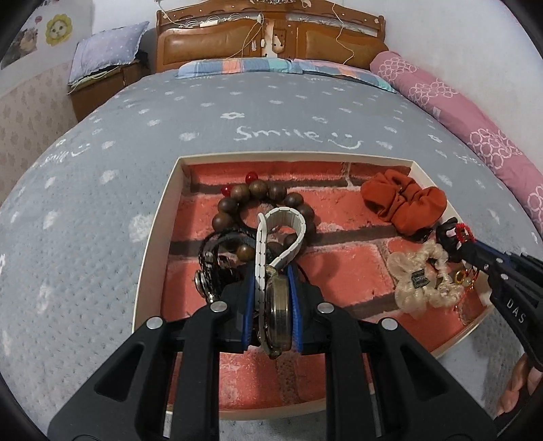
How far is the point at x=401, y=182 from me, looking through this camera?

The depth is 20.9 cm.

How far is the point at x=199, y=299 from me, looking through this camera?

The depth is 14.6 cm.

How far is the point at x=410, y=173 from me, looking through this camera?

The depth is 27.1 cm.

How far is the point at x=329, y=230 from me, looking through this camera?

The depth is 20.1 cm.

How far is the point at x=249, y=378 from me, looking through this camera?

The depth is 10.8 cm.

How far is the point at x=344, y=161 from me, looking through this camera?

The depth is 25.3 cm.

